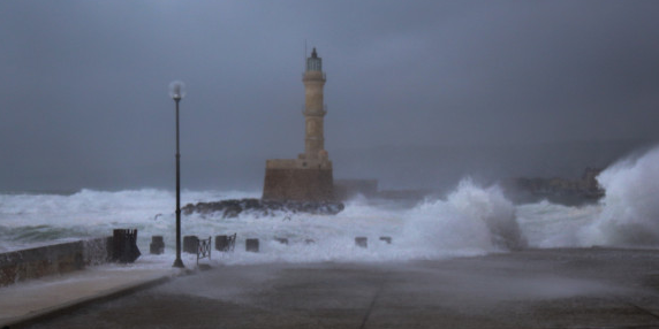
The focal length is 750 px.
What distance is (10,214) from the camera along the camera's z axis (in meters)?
36.4

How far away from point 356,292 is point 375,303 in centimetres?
107

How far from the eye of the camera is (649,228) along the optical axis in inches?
873

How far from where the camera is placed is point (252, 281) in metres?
11.3

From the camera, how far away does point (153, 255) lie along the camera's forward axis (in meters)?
15.1

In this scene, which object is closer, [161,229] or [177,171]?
[177,171]

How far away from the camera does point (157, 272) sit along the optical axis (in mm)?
11922

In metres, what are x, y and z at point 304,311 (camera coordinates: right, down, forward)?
(-0.27, 1.60, 8.24)

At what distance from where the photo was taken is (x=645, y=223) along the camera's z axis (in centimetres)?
2227

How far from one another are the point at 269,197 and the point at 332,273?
4322 cm

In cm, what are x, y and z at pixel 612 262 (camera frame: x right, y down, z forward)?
(538, 188, 1437)

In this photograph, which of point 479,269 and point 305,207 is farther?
point 305,207

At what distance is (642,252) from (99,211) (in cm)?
3713

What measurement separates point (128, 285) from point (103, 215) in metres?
32.0

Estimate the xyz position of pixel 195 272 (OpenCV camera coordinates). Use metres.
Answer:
(-2.22, 1.78, 12.54)

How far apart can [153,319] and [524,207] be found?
122 ft

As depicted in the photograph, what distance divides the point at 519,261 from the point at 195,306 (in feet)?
27.2

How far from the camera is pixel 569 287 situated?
10.3m

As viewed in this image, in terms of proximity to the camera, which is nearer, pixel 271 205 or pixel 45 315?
pixel 45 315

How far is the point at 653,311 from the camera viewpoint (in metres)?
8.05

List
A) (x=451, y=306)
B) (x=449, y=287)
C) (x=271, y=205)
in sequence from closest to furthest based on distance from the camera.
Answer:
(x=451, y=306), (x=449, y=287), (x=271, y=205)

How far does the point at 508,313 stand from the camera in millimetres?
7944

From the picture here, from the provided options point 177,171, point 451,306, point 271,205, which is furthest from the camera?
point 271,205
